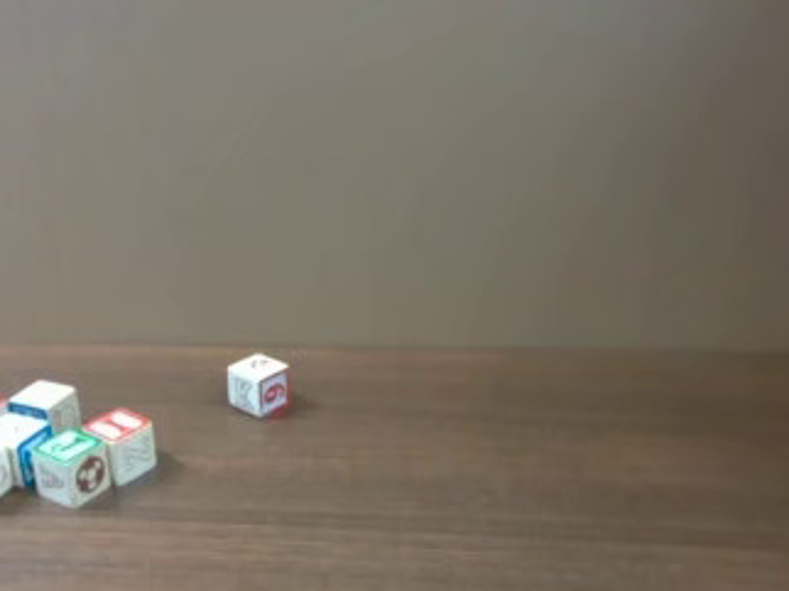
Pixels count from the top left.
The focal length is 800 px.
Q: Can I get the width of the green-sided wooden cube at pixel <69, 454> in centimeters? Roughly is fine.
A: The green-sided wooden cube at pixel <69, 454>: about 4 cm.
